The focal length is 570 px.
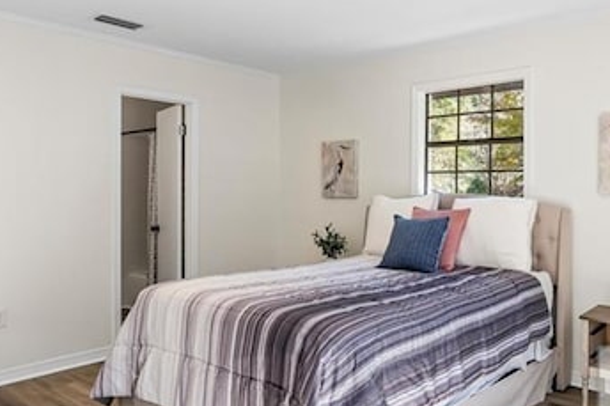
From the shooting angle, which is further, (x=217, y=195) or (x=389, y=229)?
(x=217, y=195)

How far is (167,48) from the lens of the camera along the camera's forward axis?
4696 mm

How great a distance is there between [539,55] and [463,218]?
1232 millimetres

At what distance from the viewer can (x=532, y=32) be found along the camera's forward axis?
3.64 meters

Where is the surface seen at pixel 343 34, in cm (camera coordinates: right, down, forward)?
(29, -122, 408)

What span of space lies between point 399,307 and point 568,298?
1591 millimetres

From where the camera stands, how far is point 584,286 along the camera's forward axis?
3.37 meters

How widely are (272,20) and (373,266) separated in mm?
1757

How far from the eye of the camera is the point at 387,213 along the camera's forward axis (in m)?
4.08

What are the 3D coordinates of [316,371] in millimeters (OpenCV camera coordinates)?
(47, 574, 1940)

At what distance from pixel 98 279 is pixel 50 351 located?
0.57 m

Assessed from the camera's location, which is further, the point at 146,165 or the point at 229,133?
the point at 146,165

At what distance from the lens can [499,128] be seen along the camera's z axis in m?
3.95

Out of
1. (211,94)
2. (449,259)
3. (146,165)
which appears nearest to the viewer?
(449,259)

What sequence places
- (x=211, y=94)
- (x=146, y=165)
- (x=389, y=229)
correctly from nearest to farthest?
(x=389, y=229)
(x=211, y=94)
(x=146, y=165)

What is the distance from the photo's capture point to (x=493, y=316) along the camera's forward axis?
2698mm

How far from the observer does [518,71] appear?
3.71 m

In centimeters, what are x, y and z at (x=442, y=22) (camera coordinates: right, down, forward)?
(93, -121, 368)

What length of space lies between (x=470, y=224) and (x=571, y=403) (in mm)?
1215

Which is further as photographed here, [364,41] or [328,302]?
[364,41]

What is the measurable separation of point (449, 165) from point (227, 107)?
82.8 inches

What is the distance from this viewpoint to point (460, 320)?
2.50m

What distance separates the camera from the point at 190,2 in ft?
11.6
